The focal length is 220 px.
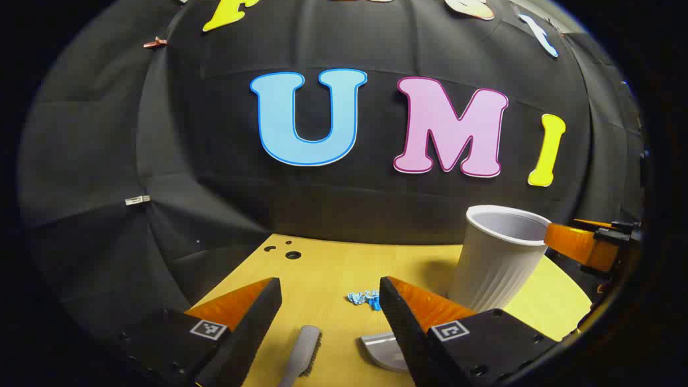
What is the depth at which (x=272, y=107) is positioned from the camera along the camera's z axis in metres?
0.543

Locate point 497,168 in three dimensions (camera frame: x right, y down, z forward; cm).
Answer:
(50.3, -8.4, 55.4)

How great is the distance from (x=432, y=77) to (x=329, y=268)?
0.693 metres

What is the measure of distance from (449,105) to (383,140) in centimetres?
23.7

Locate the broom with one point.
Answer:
(299, 366)

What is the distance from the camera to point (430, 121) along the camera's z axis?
529 mm

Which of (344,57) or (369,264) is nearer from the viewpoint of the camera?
(344,57)

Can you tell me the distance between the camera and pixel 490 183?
58.1 centimetres

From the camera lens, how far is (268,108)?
0.544 m

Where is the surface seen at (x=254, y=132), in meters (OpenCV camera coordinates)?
(-0.272, -0.212, 0.581)

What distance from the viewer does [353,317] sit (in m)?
0.400

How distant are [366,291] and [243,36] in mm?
930

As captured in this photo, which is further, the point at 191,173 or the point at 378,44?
the point at 191,173

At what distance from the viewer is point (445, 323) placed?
79 millimetres

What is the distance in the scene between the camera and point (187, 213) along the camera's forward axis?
62.8 cm

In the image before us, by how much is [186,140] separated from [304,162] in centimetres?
47.5

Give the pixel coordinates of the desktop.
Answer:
(332, 267)

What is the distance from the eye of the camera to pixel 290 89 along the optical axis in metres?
0.519
